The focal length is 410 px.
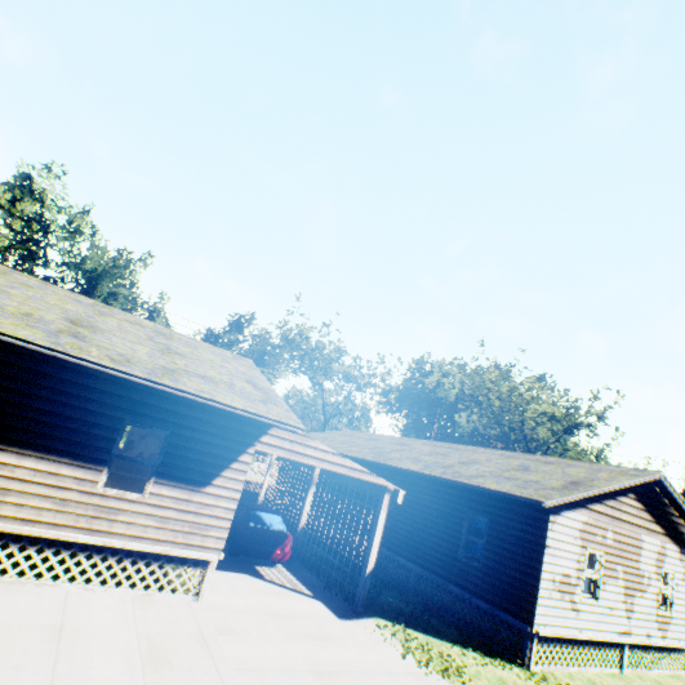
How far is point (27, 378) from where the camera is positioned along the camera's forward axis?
27.3 ft

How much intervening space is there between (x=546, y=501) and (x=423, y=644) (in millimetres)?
5040

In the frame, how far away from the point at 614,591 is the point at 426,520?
21.0 ft

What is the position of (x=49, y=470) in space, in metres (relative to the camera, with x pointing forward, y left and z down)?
(8.30, 6.00, 2.66)

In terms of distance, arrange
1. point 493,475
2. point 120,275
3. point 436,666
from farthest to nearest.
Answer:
point 120,275 → point 493,475 → point 436,666

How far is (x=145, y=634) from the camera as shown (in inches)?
290

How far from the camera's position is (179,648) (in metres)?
7.23

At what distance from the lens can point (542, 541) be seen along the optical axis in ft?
39.3

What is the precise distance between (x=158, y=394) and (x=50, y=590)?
14.2 feet

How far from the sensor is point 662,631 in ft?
47.8

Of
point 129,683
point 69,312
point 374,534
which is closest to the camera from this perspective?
point 129,683

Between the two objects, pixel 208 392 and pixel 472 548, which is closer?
pixel 208 392

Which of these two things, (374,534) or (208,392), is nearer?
(208,392)

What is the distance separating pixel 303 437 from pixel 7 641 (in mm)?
6830

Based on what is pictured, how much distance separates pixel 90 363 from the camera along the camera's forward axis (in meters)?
7.85

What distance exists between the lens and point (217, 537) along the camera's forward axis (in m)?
9.76

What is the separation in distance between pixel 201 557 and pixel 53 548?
3.00 m

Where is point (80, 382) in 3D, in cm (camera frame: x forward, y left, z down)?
(877, 561, 90)

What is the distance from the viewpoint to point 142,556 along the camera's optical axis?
9009mm

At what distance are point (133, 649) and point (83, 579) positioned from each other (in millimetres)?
3001

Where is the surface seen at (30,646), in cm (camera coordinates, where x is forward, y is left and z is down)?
(611, 481, 472)

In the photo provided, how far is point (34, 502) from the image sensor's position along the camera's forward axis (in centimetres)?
810

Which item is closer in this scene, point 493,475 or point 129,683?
point 129,683
